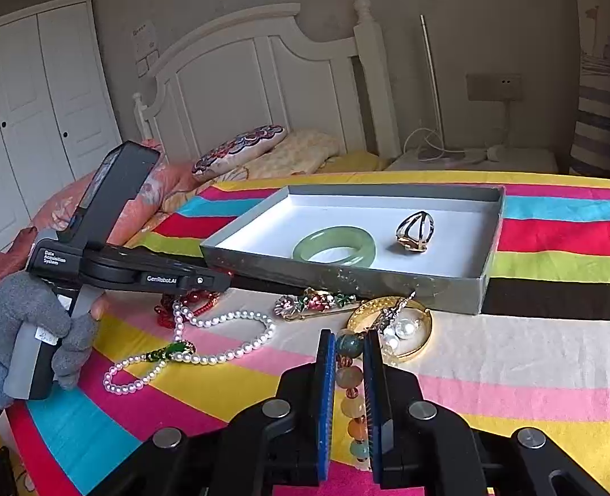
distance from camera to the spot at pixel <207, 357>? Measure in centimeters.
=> 24.9cm
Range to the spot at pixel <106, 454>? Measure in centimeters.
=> 18.9cm
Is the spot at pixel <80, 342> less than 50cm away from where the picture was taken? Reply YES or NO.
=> YES
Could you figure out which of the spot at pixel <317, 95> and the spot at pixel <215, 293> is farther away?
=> the spot at pixel <317, 95>
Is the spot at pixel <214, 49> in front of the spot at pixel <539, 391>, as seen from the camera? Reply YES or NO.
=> NO
